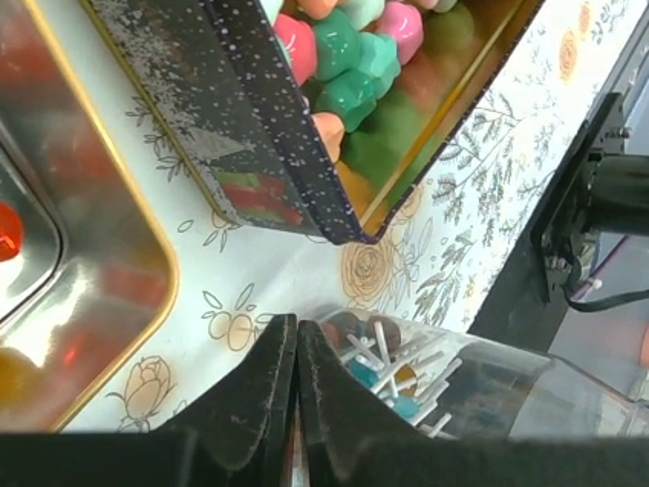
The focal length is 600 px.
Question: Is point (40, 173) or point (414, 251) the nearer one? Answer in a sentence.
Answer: Point (40, 173) is the nearer one.

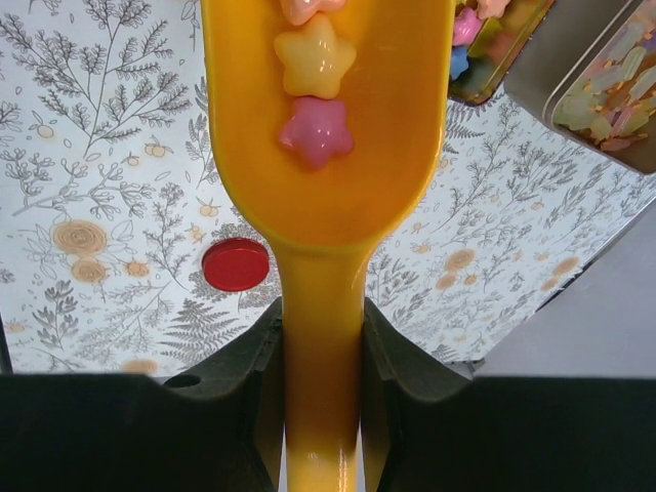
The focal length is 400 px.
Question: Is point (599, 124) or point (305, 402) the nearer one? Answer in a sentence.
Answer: Point (305, 402) is the nearer one.

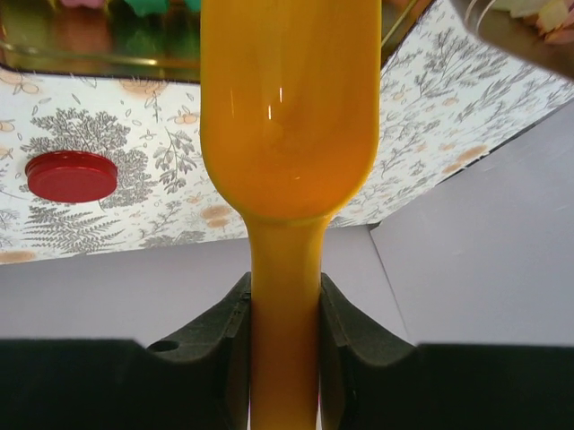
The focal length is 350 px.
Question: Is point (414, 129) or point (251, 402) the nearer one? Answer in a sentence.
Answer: Point (251, 402) is the nearer one.

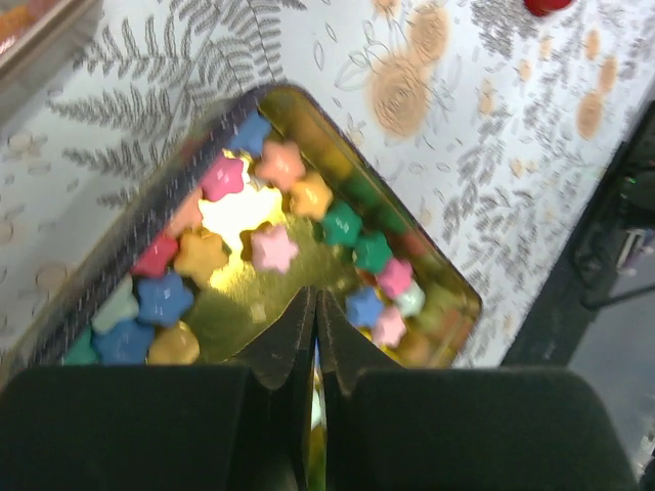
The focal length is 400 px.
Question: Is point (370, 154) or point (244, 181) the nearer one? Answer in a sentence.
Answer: Point (244, 181) is the nearer one.

